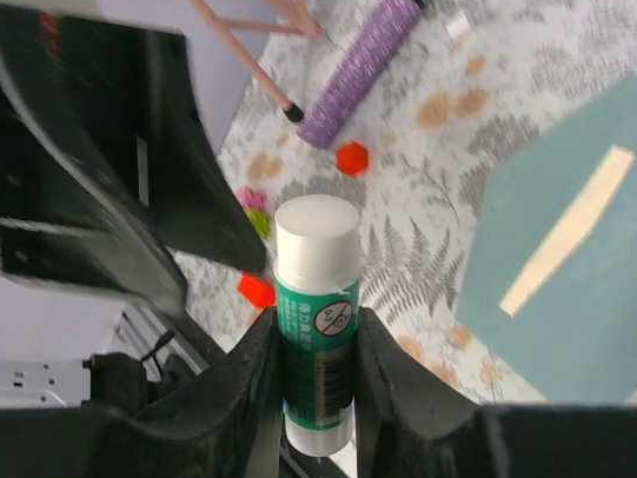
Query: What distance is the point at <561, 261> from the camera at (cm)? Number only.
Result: 35.9
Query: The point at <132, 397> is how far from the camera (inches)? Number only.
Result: 21.1
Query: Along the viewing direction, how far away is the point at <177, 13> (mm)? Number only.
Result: 780
